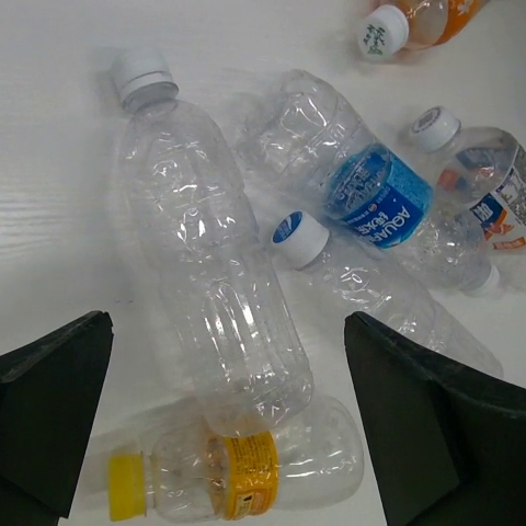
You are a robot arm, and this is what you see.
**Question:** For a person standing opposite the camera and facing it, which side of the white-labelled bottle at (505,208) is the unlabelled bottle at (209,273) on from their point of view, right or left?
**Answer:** Right.

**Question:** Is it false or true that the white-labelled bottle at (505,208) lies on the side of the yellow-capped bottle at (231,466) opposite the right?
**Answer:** False.

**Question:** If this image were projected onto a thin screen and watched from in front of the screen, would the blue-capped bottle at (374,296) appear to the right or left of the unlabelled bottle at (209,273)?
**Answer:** Right.

